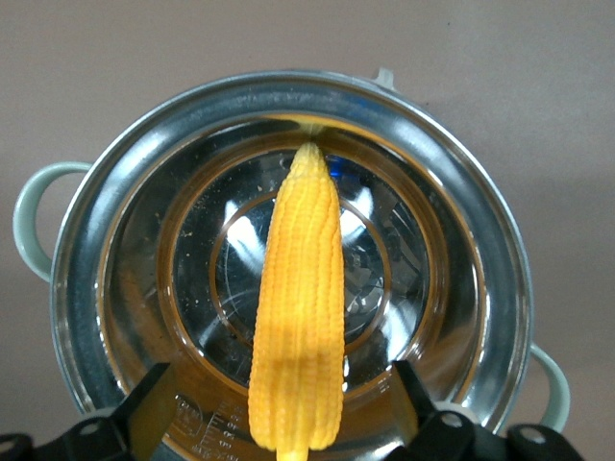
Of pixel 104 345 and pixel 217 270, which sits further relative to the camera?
pixel 217 270

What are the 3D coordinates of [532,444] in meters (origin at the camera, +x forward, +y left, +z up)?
(0.092, -0.056, -0.053)

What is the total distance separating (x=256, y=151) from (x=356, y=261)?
10.7 cm

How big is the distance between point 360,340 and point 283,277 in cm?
11.4

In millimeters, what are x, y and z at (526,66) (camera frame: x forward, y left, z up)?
(281, -165, 126)

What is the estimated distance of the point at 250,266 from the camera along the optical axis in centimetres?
27.3

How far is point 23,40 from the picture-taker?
1.021 ft

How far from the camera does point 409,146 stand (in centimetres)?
16.4

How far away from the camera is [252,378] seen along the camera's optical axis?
189 millimetres

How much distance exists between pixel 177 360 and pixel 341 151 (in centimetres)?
17.2

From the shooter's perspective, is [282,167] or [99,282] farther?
[282,167]

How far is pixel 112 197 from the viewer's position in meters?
0.172

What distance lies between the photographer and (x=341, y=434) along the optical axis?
0.213 m

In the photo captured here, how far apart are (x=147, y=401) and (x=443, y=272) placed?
0.180 meters

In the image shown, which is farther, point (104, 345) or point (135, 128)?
point (104, 345)

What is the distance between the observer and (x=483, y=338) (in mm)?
183

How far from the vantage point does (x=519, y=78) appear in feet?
0.927

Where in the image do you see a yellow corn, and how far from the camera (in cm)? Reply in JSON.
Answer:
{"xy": [300, 307], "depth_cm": 18.3}
